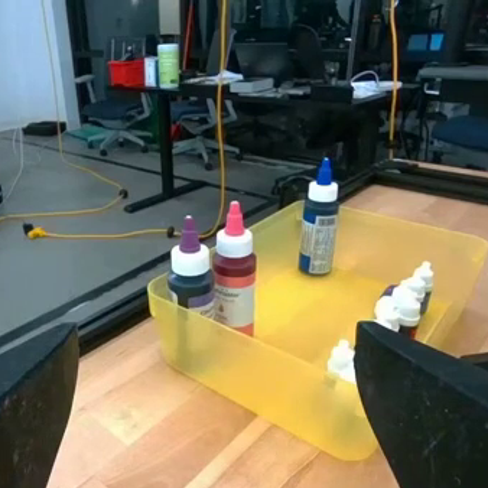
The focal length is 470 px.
planar fingertip move to the yellow tray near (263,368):
right: 4.6 cm / down: 11.1 cm
axial distance tip to the blue bottle near (321,207):
35.8 cm
the yellow tray ahead of fingertips along the approach axis:
16.4 cm
